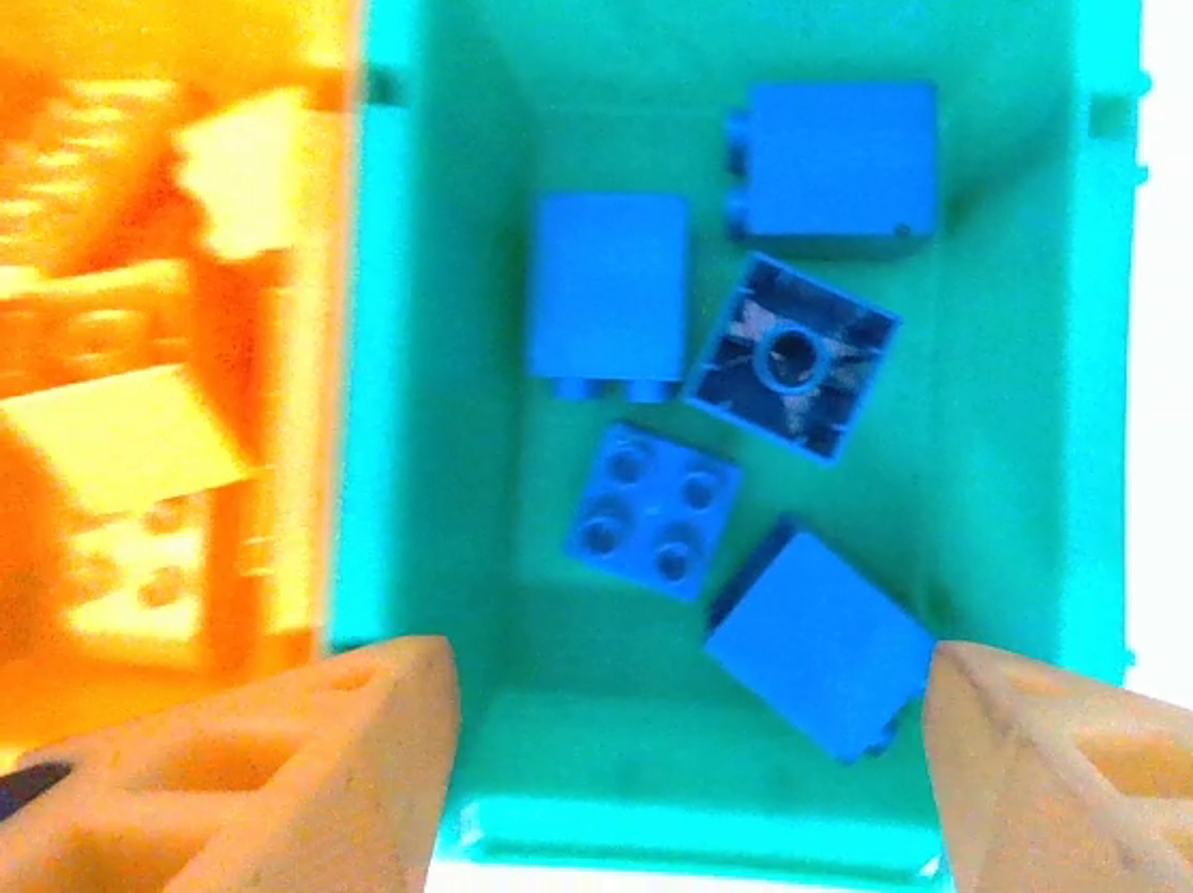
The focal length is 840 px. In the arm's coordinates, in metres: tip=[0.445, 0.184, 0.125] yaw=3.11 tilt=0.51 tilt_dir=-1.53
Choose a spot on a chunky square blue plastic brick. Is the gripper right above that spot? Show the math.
Chunky square blue plastic brick: at (658, 495)
Spot straight below the gripper: (707, 552)
Offset right in the image ~ -0.010 m
Offset up in the image ~ 0.012 m
Image right, in the arm's axes = (cos(yaw), sin(yaw)) = (cos(3.11), sin(3.11)) = (-1.000, 0.032)
Image up, in the arm's axes = (-sin(yaw), cos(yaw)) = (-0.032, -1.000)
Move = offset right * image right + offset up * image up = -0.010 * (-1.000, 0.032) + 0.012 * (-0.032, -1.000) = (0.010, -0.012) m
New position = tip + move = (0.445, 0.184) + (0.010, -0.012) = (0.455, 0.172) m
Distance to move = sqrt(0.010**2 + (-0.012)**2) = 0.016 m
Lined up (within 0.02 m)? 0.016 < 0.02, so yes
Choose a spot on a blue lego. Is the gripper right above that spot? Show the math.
Blue lego: at (806, 634)
Spot straight below the gripper: (707, 552)
Offset right in the image ~ 0.020 m
Offset up in the image ~ -0.014 m
Image right, in the arm's axes = (cos(yaw), sin(yaw)) = (cos(3.11), sin(3.11)) = (-1.000, 0.032)
Image up, in the arm's axes = (-sin(yaw), cos(yaw)) = (-0.032, -1.000)
Move = offset right * image right + offset up * image up = 0.020 * (-1.000, 0.032) + (-0.014) * (-0.032, -1.000) = (-0.020, 0.015) m
New position = tip + move = (0.445, 0.184) + (-0.020, 0.015) = (0.425, 0.199) m
Distance to move = sqrt((-0.020)**2 + 0.015**2) = 0.025 m
Lined up (within 0.02 m)? 0.025 >= 0.02, so no
